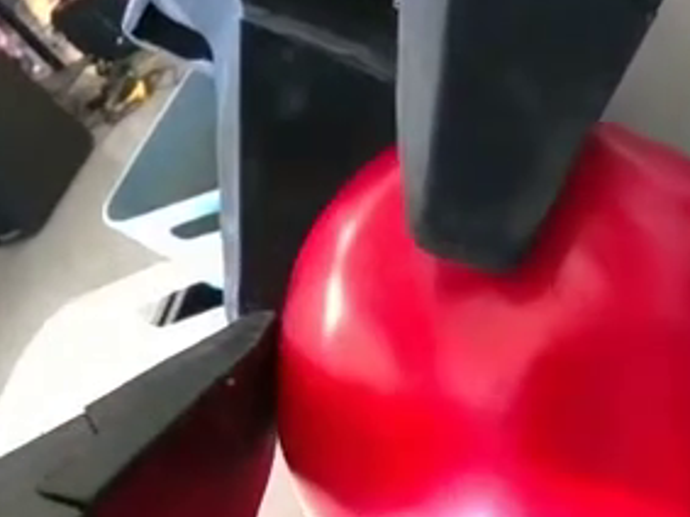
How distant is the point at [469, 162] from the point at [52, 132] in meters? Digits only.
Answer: 3.645
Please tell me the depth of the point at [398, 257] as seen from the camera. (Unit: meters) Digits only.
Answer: 0.085
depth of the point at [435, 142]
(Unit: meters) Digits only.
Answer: 0.074
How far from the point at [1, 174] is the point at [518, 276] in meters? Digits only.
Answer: 3.450
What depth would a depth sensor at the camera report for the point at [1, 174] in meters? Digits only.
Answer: 3.240
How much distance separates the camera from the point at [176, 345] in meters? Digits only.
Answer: 0.373
